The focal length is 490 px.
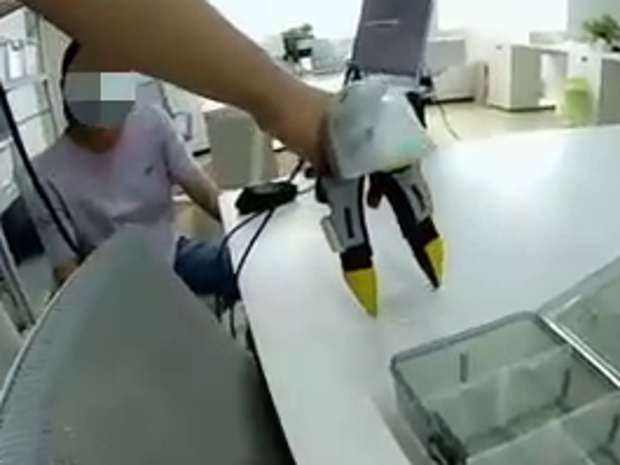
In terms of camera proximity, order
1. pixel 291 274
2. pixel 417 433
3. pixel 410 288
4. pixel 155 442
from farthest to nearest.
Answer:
pixel 291 274, pixel 410 288, pixel 417 433, pixel 155 442

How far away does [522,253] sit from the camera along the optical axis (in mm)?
511

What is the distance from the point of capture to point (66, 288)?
0.937 feet

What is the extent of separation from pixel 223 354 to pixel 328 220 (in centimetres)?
14.3

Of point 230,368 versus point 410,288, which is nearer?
point 230,368

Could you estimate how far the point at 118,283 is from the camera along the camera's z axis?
33.2cm

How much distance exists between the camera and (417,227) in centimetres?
44.1

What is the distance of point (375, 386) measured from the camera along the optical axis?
1.190 ft

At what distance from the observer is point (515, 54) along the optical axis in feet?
13.52

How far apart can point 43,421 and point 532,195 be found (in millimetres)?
659

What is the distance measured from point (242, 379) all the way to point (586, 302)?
0.29 metres

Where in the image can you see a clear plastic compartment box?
(534, 438)

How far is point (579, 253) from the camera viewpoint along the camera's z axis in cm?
49.3

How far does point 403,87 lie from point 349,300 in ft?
2.12

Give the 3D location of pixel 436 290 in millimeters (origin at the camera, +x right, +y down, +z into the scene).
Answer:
(124, 57, 470)

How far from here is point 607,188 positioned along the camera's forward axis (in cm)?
66.3

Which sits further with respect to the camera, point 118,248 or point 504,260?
point 504,260

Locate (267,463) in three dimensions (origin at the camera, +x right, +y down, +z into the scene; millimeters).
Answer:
(-37, 162, 328)
